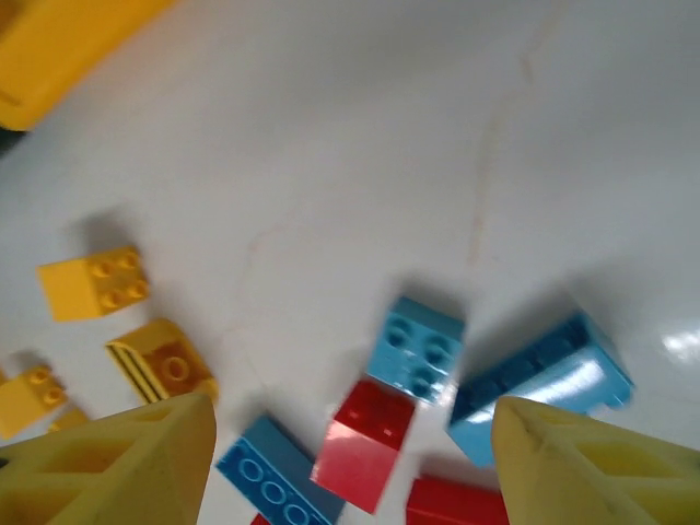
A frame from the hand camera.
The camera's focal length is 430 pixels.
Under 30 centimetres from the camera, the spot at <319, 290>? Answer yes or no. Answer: Yes
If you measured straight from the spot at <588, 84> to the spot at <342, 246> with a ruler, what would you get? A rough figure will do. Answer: 11 centimetres
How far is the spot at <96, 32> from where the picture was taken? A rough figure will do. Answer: 17 centimetres
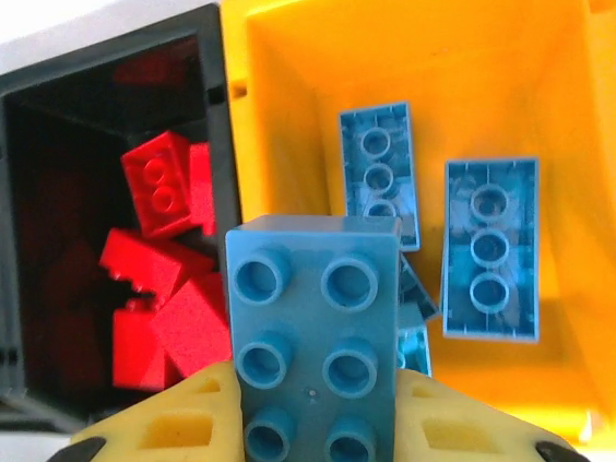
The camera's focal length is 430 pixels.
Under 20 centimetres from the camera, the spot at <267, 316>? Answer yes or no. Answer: Yes
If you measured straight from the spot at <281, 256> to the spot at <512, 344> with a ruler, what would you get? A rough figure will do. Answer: 16 centimetres
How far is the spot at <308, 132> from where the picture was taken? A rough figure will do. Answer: 20 centimetres
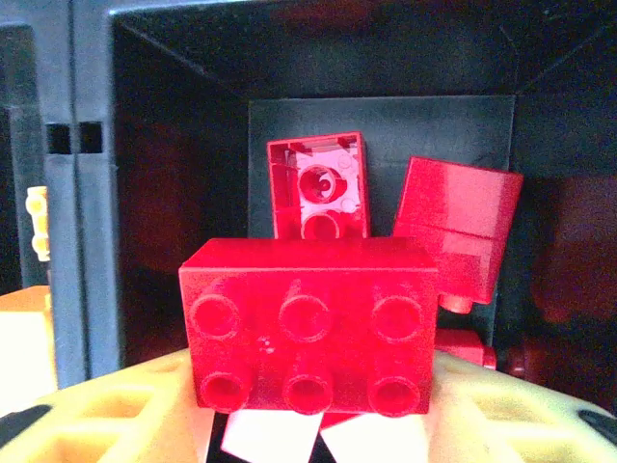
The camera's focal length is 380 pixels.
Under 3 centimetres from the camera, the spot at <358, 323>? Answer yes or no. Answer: No
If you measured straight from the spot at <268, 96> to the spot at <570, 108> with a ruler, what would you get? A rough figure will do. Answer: 10 centimetres
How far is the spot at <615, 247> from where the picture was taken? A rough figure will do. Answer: 7 centimetres
